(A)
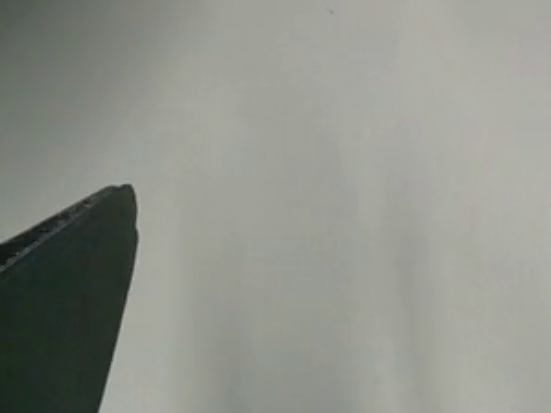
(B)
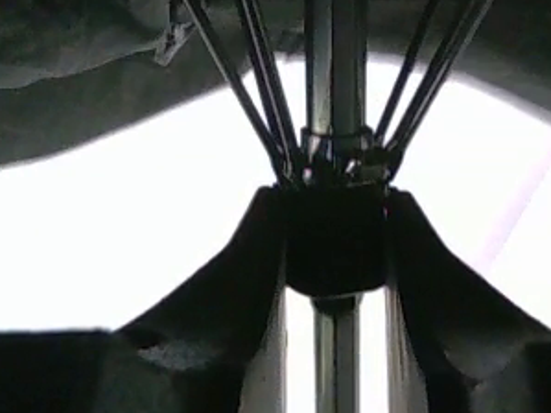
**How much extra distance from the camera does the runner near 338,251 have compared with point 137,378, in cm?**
8.5

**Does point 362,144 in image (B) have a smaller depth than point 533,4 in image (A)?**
yes

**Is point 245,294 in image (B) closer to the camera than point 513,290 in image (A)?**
yes

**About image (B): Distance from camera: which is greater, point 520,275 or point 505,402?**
point 520,275

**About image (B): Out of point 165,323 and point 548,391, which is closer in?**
point 548,391

